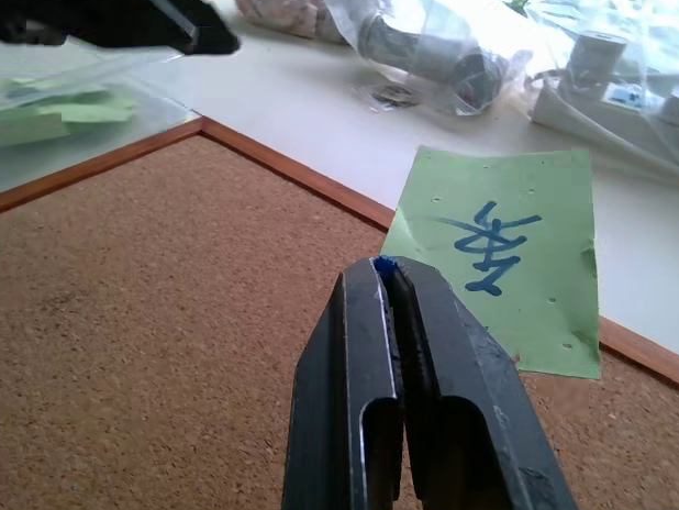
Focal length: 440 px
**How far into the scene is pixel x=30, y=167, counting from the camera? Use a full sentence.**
Relative to the camera, pixel x=30, y=167 sits at a depth of 28.6 centimeters.

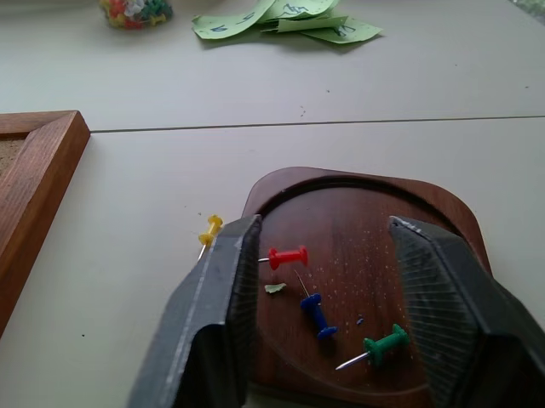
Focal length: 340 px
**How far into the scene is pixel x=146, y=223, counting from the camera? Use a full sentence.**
Relative to the camera, pixel x=146, y=223 sits at a depth of 15.7 centimeters.

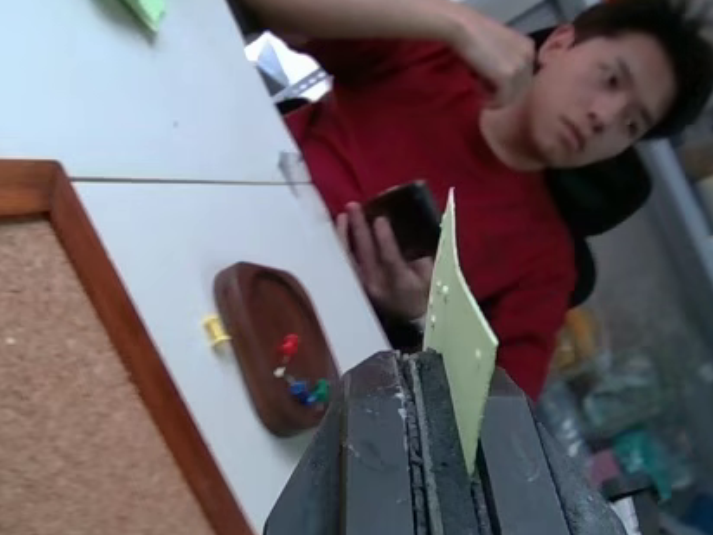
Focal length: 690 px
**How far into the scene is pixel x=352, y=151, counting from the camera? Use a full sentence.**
Relative to the camera, pixel x=352, y=151 sits at a depth of 85.3 centimeters.

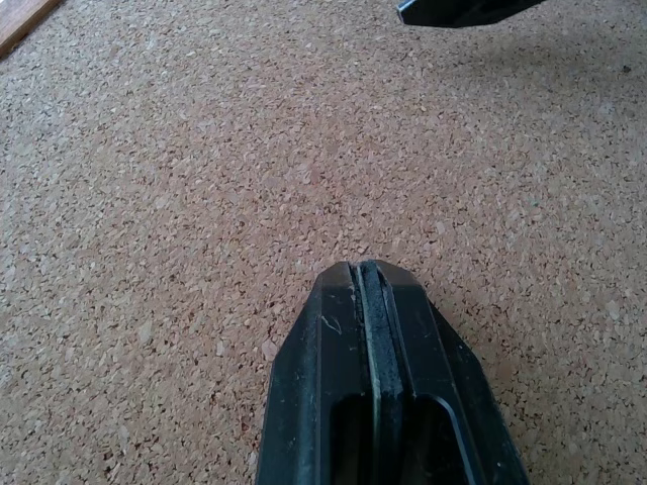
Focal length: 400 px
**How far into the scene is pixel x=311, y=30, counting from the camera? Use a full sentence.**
Relative to the camera, pixel x=311, y=30 sits at a depth of 14.5 centimeters.

